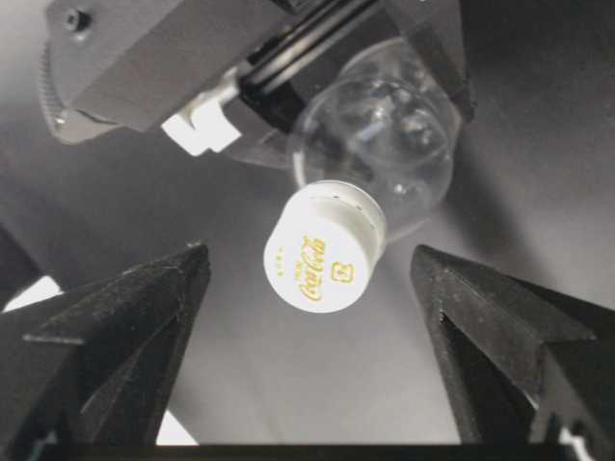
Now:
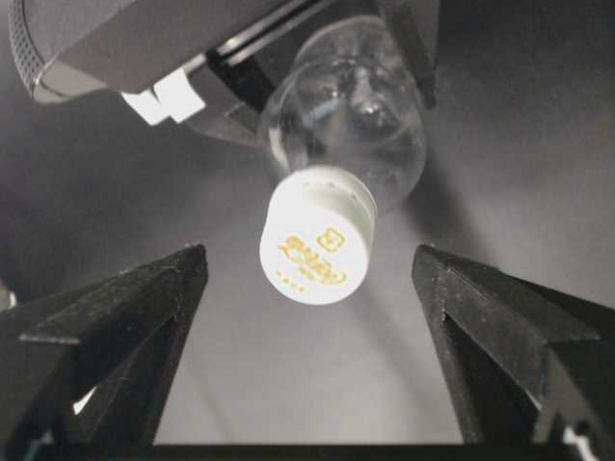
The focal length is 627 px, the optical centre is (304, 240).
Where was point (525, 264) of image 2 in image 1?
[583, 282]
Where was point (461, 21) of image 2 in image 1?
[507, 36]
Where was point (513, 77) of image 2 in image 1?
[563, 91]
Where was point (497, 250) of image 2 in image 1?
[553, 267]
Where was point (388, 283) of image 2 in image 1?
hidden
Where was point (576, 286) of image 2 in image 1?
out of view
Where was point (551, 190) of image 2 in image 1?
[609, 205]
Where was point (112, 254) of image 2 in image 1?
hidden
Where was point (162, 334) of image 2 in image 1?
on the gripper
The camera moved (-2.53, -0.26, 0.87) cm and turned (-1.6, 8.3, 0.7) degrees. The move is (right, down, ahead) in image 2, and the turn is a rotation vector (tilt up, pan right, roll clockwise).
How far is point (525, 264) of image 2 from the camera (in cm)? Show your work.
Match in image 1: (583, 282)
Lens distortion: small
With the camera's turn undone = (583, 282) rotated by (1.6, -8.3, -0.7) degrees = (480, 260)
Disparity in x = 480 - 525 = -45 px
Pixels from centre = 480 - 304 = 176 px
Depth = (focal length * move right - pixels from centre * move ahead) / disparity = (627 * (-2.53) - 176 * 0.87) / (-45) = (-1586.31 - 153.12) / (-45) = -1739.43 / (-45) = 38.7 cm
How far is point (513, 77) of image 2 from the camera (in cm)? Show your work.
Match in image 1: (563, 91)
Lens distortion: small
With the camera's turn undone = (563, 91) rotated by (1.6, -8.3, -0.7) degrees = (462, 77)
Disparity in x = 462 - 513 = -51 px
Pixels from centre = 462 - 304 = 158 px
Depth = (focal length * move right - pixels from centre * move ahead) / disparity = (627 * (-2.53) - 158 * 0.87) / (-51) = (-1586.31 - 137.46) / (-51) = -1723.77 / (-51) = 33.8 cm
